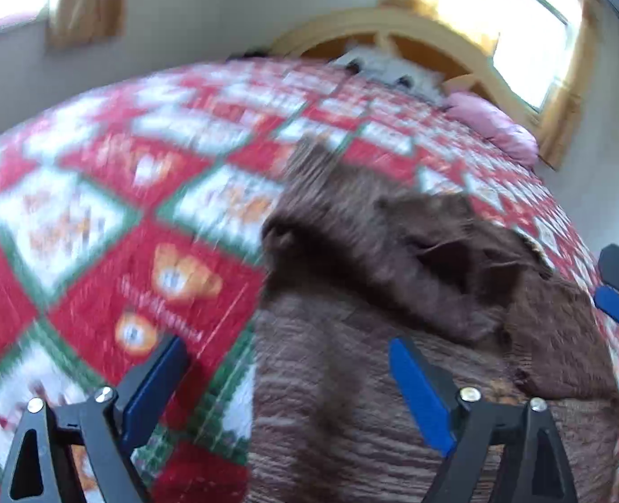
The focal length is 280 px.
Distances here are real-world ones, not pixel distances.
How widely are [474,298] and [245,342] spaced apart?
6.28 inches

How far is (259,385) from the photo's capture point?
3.83 inches

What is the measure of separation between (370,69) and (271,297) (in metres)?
1.447

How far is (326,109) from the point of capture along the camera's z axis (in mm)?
426

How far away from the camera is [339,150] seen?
30.6cm

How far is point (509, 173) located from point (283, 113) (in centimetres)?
72.7

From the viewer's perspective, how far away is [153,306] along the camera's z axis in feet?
0.370

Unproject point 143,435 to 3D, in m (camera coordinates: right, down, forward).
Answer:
(-0.048, 0.055, 0.057)

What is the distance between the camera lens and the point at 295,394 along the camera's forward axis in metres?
0.090

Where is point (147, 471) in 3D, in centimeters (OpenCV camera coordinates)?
(-5.7, 8.1, 6.3)

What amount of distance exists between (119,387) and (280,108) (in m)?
0.406

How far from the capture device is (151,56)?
1020 millimetres

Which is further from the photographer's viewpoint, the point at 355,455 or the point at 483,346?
the point at 483,346

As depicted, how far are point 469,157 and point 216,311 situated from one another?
2.198 ft

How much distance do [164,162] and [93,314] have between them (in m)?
0.149

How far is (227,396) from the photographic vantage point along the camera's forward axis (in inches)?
3.77

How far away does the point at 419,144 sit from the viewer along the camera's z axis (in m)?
0.421

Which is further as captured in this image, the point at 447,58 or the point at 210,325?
the point at 447,58

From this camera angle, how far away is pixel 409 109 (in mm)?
758

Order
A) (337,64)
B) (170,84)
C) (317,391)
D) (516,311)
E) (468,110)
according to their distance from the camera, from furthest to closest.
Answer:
(337,64), (468,110), (170,84), (516,311), (317,391)

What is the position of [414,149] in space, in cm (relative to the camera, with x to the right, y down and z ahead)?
(16.7, -16.0, 39.0)

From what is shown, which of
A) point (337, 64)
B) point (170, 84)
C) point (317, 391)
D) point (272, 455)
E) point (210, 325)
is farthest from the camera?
point (337, 64)

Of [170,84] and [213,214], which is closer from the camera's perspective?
[213,214]
